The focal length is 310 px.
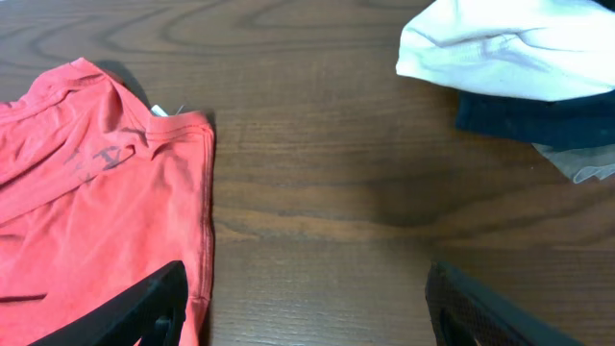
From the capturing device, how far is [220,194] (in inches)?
11.23

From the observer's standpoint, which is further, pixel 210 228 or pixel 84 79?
pixel 84 79

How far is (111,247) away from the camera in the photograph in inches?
10.94

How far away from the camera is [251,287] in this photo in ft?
0.816

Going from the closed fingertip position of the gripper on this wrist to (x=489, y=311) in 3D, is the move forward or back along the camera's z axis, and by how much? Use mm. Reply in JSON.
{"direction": "back", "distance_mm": 31}

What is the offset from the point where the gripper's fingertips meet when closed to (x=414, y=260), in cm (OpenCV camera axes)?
(8.2, 3.2, 13.7)

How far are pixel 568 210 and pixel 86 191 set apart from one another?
42.3 centimetres

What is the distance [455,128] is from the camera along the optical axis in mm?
263

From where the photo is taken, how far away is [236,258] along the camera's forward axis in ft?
0.854

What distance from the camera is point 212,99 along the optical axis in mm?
328

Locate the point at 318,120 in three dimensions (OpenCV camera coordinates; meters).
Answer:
(0.013, -0.048, 0.293)

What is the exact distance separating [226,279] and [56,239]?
18.7 centimetres

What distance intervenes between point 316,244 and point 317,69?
0.174 metres

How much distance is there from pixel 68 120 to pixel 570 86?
47.6cm

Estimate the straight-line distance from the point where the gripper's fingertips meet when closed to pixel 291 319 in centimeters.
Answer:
15.9

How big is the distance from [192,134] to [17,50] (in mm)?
344

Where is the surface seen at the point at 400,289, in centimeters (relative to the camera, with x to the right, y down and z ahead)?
(7.0, 8.6, 22.6)

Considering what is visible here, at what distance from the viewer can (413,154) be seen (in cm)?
26.2

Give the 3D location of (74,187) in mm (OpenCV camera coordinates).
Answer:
(-238, 17, 320)

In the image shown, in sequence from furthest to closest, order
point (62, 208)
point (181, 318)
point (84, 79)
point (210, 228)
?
point (84, 79)
point (62, 208)
point (210, 228)
point (181, 318)

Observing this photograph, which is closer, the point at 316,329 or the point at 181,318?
the point at 181,318

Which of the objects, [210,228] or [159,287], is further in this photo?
[210,228]

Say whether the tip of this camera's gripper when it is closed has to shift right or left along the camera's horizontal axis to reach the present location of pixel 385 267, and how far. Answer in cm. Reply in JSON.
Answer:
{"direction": "right", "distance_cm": 6.1}

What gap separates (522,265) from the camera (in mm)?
216

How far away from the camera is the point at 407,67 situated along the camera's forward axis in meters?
0.269

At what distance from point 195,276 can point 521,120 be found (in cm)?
27.3

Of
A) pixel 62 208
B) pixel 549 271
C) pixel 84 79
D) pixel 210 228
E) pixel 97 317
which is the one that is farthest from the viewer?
pixel 84 79
